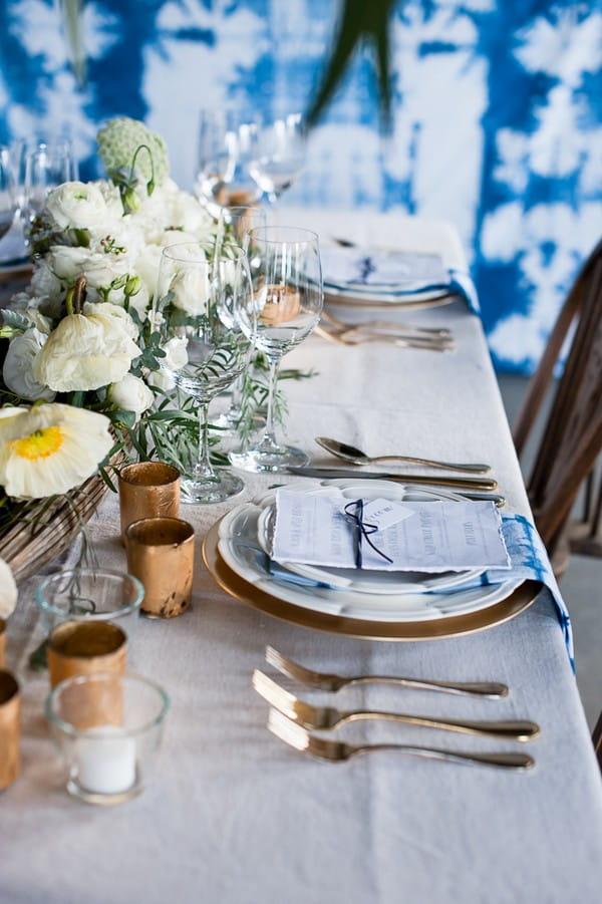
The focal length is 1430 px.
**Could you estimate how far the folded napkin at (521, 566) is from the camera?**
1.2 m

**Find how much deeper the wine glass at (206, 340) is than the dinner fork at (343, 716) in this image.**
0.3 m

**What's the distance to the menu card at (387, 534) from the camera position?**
1.3 m

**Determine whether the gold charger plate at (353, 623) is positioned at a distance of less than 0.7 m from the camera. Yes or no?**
No

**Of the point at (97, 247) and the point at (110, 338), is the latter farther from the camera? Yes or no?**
No

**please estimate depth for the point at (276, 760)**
1.1 m

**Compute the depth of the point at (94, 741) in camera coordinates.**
1.0 m

